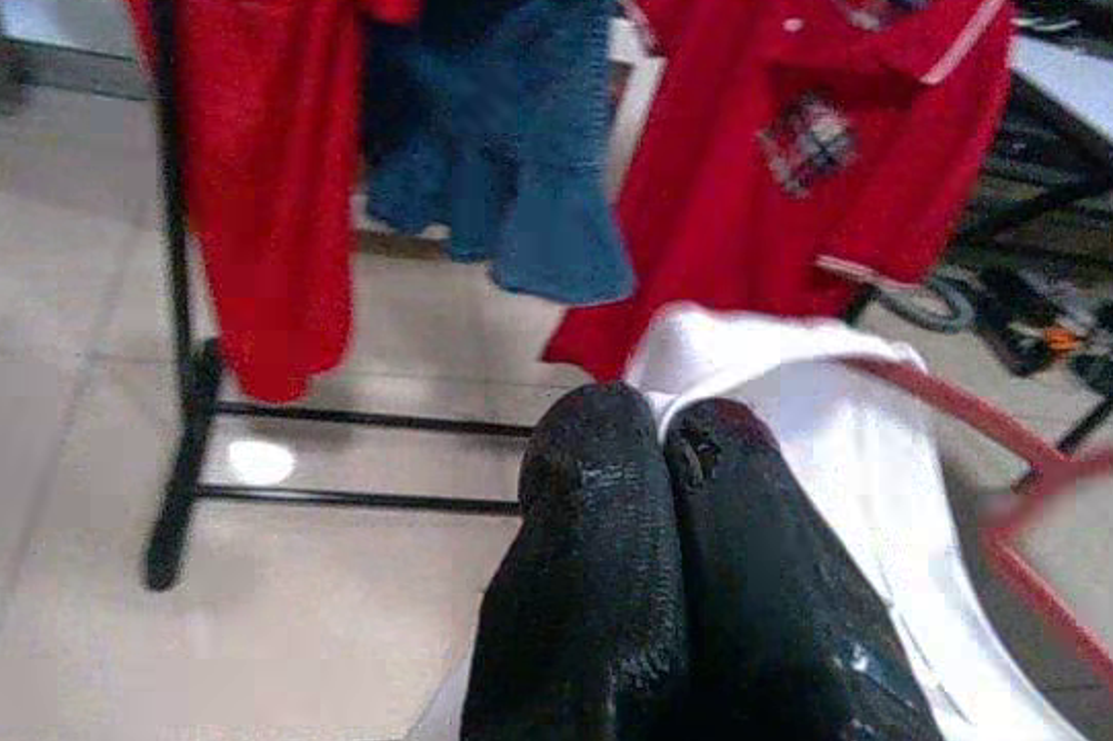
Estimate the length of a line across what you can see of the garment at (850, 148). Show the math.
Physical size ≈ 31.1 cm
Edges: (652, 108), (976, 174)
Apparent size = √((976 − 652)² + (174 − 108)²) = 331 px
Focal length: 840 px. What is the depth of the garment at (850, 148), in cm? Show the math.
Depth = focal length × physical size ÷ apparent size = 840 × 31.1 ÷ 331 = 78.9 cm
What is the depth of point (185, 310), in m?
0.85
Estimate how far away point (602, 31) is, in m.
0.61
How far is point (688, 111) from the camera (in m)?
0.83
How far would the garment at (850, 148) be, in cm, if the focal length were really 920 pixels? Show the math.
Depth = focal length × physical size ÷ apparent size = 920 × 31.1 ÷ 331 = 86.4 cm
